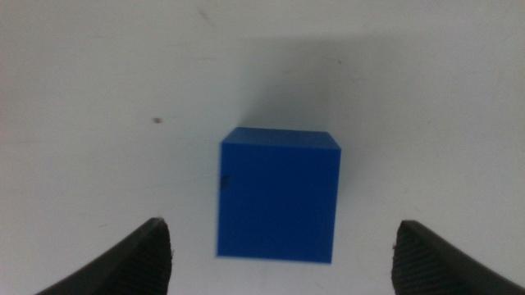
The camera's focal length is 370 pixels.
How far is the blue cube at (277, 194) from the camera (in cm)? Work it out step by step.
Real size ~ 4.9 cm
Opposite edges: (219, 190), (336, 198)
Size in the image = sqrt((336 - 219)**2 + (198 - 190)**2) = 117 px
Distance from the camera = focal length * real size / size in the image = 370 * 4.9 / 117 = 15.5 cm
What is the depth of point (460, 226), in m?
0.200
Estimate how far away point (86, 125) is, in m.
0.208
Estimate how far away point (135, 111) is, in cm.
20.3
